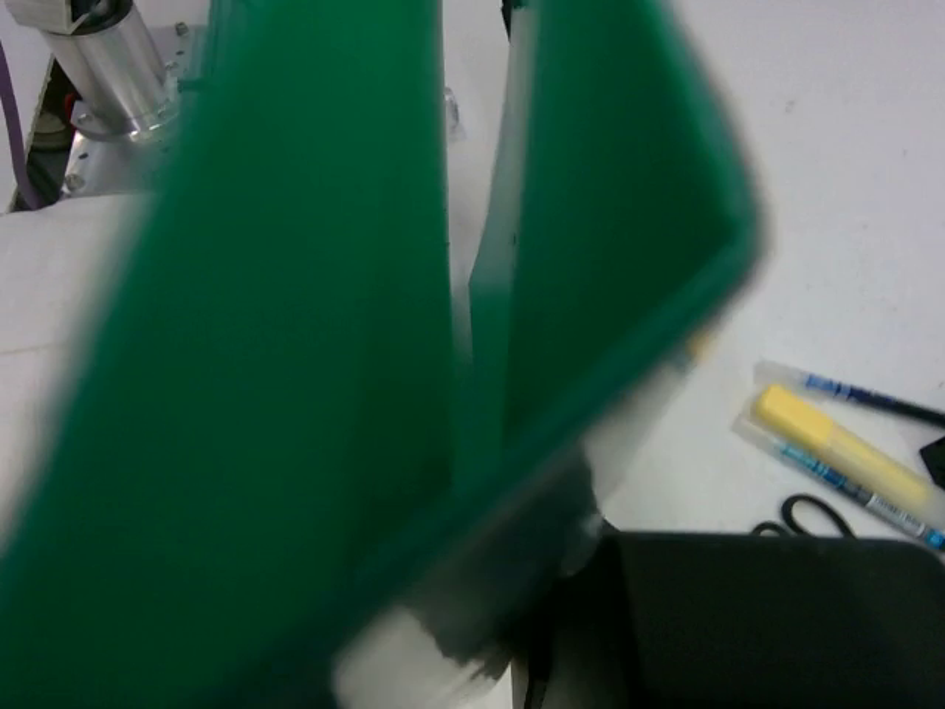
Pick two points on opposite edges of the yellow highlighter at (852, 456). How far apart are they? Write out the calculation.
Actual size ≈ 2.3 cm
Edge pixels: (843, 473), (863, 440)
Apparent size = √((863 − 843)² + (473 − 440)²) = 39 px
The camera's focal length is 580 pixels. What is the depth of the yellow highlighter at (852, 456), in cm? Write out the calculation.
Depth = focal length × actual size ÷ apparent size = 580 × 2.3 ÷ 39 = 34.2 cm
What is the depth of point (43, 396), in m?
0.337
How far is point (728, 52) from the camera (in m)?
0.529
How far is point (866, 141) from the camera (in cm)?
47.7
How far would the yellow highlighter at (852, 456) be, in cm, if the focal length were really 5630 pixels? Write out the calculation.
Depth = focal length × actual size ÷ apparent size = 5630 × 2.3 ÷ 39 = 332.0 cm
